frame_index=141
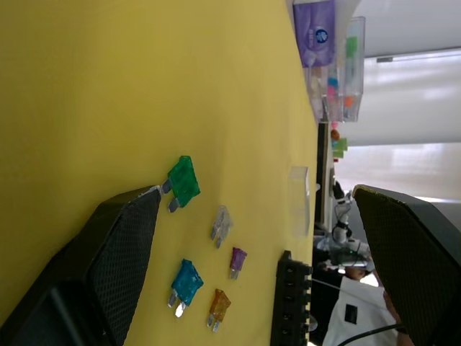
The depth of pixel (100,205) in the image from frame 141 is 7.6 cm.
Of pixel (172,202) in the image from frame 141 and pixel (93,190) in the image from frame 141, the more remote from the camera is pixel (172,202) in the image from frame 141.
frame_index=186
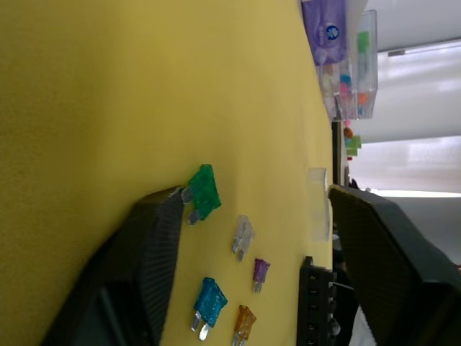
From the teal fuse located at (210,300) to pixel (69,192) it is 7.2 cm.
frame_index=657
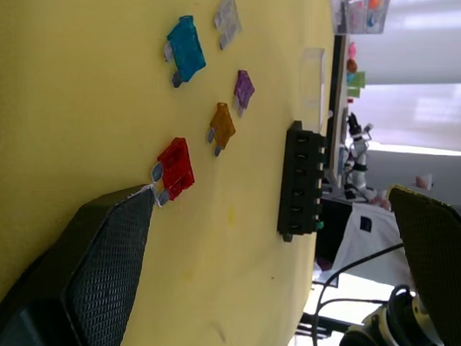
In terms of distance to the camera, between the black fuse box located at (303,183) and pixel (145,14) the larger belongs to the black fuse box located at (303,183).
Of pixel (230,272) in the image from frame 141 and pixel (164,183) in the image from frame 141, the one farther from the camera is pixel (230,272) in the image from frame 141.
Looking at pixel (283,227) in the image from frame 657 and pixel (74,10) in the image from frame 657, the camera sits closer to pixel (74,10) in the image from frame 657.
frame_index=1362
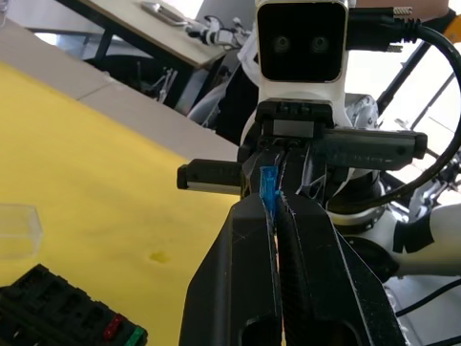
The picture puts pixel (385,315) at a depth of 6.0 cm.
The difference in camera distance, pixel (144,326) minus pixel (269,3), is 10.4 cm.
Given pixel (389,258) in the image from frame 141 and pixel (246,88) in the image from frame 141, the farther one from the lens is pixel (246,88) in the image from frame 141.
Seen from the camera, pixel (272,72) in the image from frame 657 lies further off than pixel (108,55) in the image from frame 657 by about 15.2 cm.
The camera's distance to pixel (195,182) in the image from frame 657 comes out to 14.0 cm.
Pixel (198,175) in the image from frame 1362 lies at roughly 21.8 cm from the camera.
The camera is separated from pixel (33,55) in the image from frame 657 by 6.7 cm.
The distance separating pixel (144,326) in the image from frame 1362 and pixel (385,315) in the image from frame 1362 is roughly 25.1 cm.
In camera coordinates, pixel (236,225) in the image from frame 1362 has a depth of 7.6 cm.
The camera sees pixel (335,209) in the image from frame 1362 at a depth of 26.7 cm.
